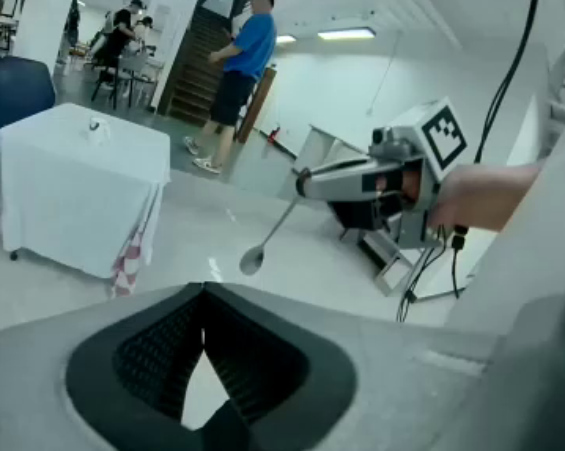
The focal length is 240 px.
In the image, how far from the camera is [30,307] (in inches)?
26.51

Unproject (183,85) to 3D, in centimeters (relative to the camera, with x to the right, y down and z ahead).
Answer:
(-155.6, -230.6, 321.5)

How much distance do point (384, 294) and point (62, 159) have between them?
111.00 inches

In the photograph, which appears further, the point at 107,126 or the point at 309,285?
the point at 309,285

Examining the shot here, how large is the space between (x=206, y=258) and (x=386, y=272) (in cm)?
184.9

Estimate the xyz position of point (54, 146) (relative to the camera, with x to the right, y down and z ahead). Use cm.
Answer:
(-76.2, -23.5, 53.1)

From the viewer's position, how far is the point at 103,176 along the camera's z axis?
2.082 feet

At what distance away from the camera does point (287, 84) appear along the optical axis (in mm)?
4672

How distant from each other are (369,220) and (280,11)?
5.38 m

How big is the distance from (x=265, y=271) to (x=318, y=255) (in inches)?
30.32

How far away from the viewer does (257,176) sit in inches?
111.54

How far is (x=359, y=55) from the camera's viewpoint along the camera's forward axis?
3.39m

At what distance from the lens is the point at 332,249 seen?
275.4cm

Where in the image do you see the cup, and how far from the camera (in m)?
(95, 129), 0.646 m

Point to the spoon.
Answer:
[266,236]

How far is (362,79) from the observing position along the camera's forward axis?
340.7cm

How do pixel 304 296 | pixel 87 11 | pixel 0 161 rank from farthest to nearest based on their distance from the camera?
pixel 87 11 → pixel 304 296 → pixel 0 161

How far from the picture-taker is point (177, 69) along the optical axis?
2713 mm

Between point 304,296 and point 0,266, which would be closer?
point 0,266
